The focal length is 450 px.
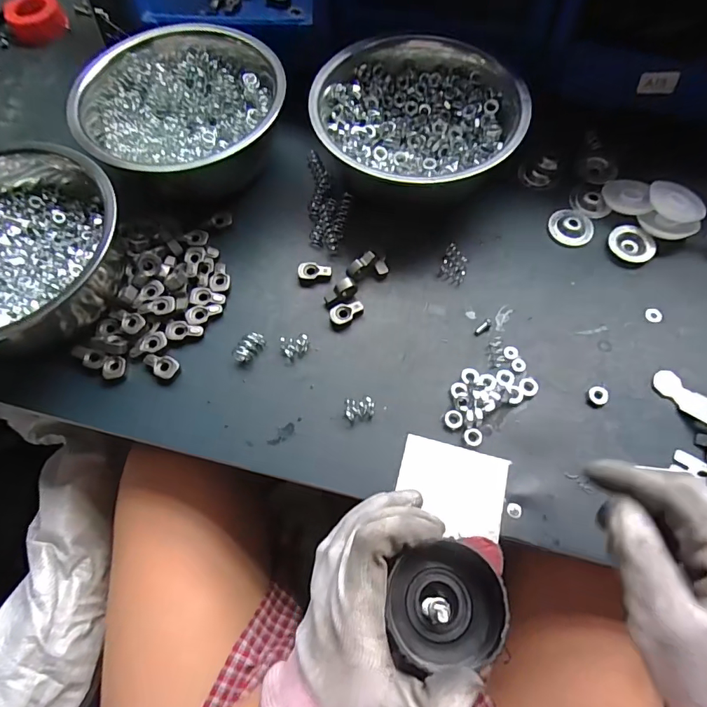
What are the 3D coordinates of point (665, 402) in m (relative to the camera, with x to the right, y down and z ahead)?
(0.236, 0.037, 0.345)

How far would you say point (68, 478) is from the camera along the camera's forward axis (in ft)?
1.389

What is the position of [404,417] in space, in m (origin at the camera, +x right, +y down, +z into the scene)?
(0.039, 0.049, 0.348)

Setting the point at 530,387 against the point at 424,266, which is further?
the point at 424,266

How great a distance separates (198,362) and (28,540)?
0.751ft

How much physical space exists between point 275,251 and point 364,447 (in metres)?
0.193

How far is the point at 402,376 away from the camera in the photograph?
1.187 ft

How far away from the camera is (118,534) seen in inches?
15.65

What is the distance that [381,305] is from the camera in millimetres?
389

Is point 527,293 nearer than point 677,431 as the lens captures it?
No

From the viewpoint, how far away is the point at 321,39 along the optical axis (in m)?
0.414

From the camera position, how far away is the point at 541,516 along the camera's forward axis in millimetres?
314

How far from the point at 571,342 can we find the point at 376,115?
271 mm

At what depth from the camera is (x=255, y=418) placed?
349 mm

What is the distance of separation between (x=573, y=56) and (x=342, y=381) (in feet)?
1.195

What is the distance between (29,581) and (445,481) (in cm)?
36.2

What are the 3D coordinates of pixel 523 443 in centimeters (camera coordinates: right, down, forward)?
(12.5, 6.7, 33.5)

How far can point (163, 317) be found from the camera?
0.371m

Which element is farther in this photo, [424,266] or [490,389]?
[424,266]

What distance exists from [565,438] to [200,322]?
0.299 m

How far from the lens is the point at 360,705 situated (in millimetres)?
230
